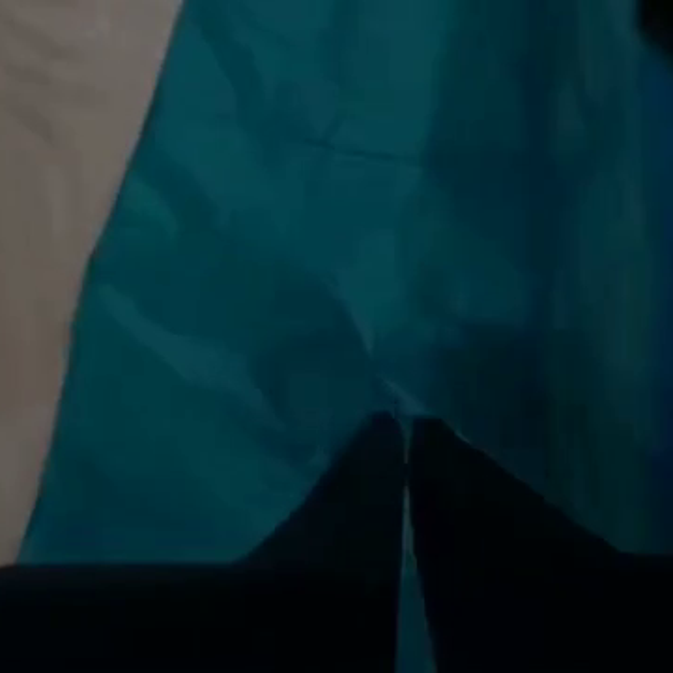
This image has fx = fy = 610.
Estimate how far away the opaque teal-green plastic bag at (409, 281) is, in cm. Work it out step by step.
Physical size: about 13.3 cm
Edge pixels: (86, 281), (651, 281)
Apparent size = 651 - 86 = 565 px
Depth = focal length * physical size / apparent size = 610 * 13.3 / 565 = 14.4 cm
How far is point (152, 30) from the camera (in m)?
0.144
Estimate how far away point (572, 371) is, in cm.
14.3
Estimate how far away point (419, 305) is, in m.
0.143
